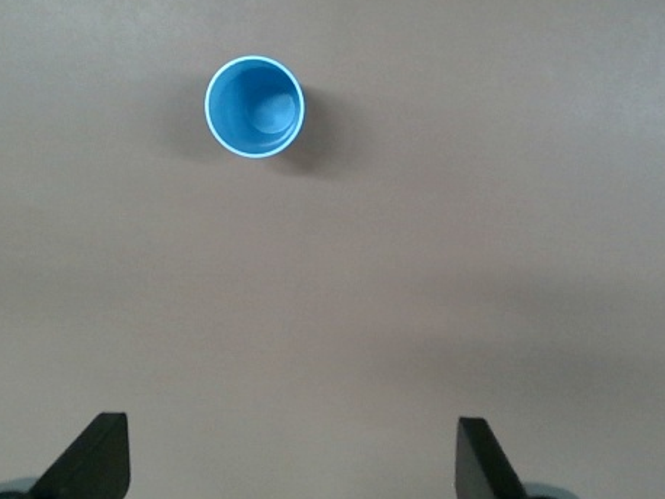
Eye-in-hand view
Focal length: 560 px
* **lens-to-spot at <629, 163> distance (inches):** 21.6
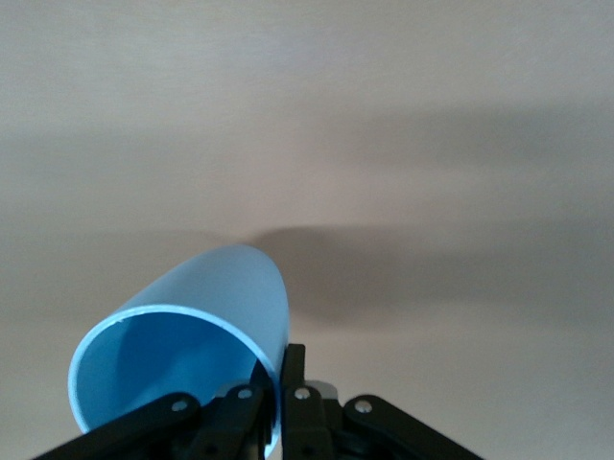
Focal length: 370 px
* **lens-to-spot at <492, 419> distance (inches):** 11.5
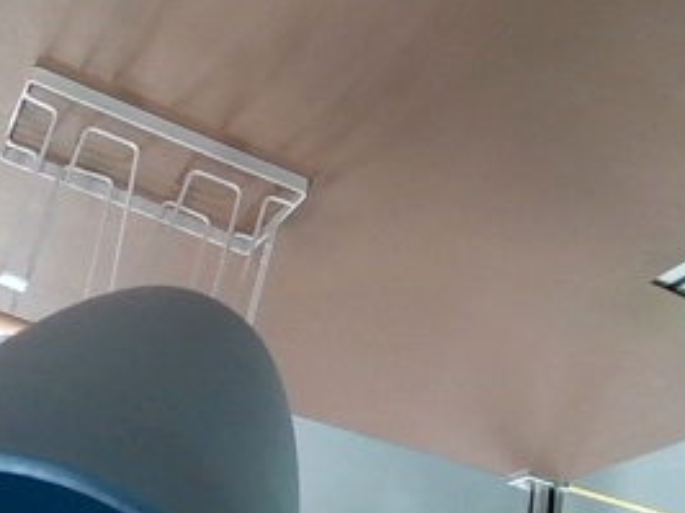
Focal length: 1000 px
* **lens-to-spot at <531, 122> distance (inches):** 27.0
